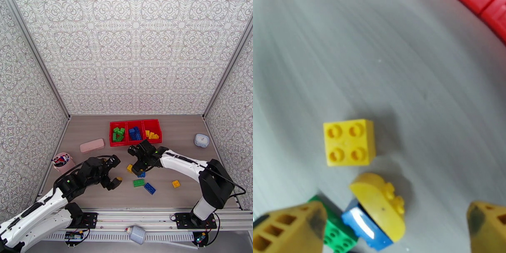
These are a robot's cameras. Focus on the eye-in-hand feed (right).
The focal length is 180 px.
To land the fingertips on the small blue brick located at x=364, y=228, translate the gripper 3.0 centimetres to the left, 4.7 centimetres down and 1.5 centimetres forward.
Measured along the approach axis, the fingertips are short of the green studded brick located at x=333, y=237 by 1.2 centimetres.
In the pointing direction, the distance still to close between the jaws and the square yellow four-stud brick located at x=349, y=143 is 4.2 centimetres.
